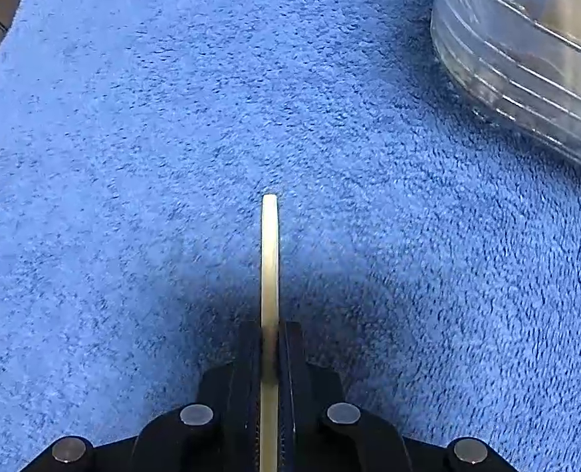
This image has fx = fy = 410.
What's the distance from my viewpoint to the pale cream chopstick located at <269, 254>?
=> Depth: 0.127 metres.
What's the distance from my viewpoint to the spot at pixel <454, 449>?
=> Depth: 0.068 metres.
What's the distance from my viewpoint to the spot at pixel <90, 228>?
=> Depth: 0.144 metres.
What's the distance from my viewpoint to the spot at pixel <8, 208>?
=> Depth: 0.155 metres.
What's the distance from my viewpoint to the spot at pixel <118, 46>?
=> Depth: 0.168 metres.
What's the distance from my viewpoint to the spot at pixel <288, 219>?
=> Depth: 0.133 metres.
